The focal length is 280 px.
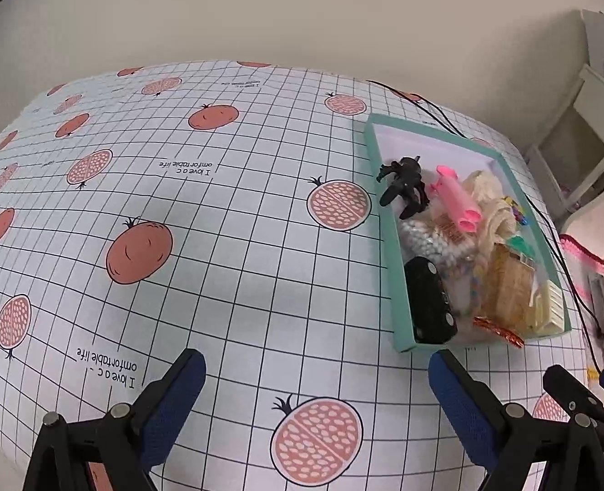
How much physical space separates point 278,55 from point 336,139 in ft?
1.01

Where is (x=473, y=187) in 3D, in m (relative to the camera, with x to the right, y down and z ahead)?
(0.175, -0.065, 0.246)

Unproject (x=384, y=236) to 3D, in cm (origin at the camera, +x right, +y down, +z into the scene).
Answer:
(7.7, -0.9, 25.3)

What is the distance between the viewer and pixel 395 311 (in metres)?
0.21

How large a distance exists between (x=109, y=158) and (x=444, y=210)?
0.40m

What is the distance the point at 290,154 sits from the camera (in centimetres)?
30.9

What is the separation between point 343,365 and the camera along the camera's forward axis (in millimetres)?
192

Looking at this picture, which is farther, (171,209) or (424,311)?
(171,209)

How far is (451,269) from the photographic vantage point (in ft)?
0.71

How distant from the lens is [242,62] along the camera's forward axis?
446 millimetres

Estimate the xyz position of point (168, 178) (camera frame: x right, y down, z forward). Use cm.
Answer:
(-14.4, -7.5, 27.3)

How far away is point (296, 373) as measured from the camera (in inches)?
7.29

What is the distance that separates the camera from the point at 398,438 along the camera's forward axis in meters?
0.16

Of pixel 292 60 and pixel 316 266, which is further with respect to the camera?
pixel 292 60

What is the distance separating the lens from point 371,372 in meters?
0.19

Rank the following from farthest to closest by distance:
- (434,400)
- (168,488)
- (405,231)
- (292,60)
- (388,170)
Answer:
(292,60)
(388,170)
(405,231)
(434,400)
(168,488)

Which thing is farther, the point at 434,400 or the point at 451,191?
the point at 451,191

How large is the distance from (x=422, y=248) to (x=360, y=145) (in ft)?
0.57

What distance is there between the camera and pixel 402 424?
0.17 metres

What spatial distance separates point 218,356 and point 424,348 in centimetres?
15.1

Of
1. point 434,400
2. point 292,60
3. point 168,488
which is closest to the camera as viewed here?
point 168,488

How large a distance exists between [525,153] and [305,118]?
22.51 inches

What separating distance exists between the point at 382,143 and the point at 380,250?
168 mm
